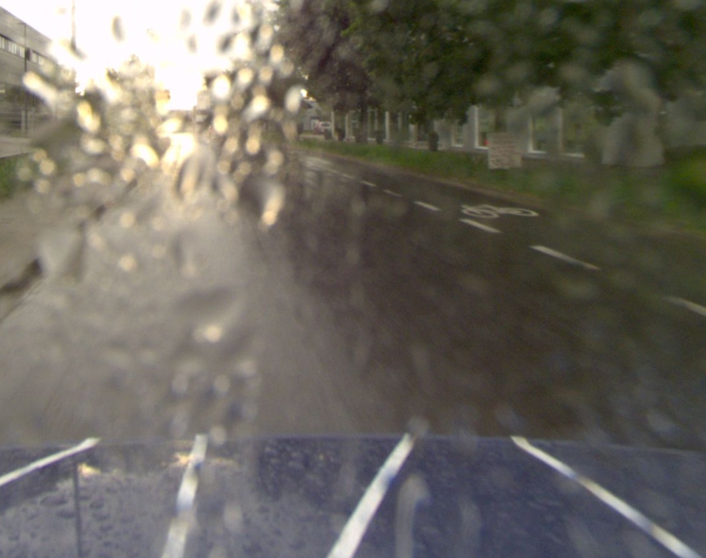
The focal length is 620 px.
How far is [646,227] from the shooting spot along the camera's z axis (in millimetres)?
9481

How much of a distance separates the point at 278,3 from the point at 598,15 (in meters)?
36.8

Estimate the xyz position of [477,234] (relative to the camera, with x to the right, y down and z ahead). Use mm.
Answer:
(2129, -896, 12336)

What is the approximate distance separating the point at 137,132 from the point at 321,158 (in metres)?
10.6

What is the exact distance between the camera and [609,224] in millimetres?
9611

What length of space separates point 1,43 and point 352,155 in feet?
115

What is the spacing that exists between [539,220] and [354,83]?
1640cm

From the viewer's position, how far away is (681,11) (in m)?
10.9

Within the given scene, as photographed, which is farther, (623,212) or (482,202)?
(482,202)

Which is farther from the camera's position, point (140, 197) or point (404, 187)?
point (404, 187)

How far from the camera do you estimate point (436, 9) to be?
39.3 ft

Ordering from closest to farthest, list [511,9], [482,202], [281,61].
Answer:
[511,9] < [482,202] < [281,61]

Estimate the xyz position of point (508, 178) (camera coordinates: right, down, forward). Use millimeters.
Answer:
(3143, -2221, 14194)

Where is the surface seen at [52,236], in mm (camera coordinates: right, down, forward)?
(-4151, -482, 7988)

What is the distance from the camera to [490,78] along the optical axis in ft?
47.2

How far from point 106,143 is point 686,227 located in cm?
1920

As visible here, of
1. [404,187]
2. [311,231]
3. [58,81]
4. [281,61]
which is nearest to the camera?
[311,231]

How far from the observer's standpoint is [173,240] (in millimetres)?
8320

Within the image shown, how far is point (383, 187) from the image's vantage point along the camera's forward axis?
15397 millimetres

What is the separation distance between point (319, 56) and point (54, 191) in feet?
53.2

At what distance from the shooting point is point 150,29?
159 feet

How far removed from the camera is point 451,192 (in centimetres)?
1397
